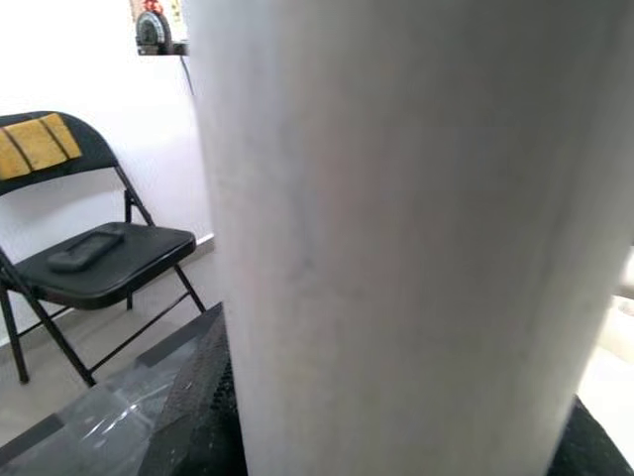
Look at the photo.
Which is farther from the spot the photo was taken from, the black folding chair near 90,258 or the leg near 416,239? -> black folding chair
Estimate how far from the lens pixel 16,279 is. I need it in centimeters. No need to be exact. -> 84
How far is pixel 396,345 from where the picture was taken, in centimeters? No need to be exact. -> 5
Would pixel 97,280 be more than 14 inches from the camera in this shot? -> Yes
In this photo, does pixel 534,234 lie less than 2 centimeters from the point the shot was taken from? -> No
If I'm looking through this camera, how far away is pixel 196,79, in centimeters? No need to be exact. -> 5
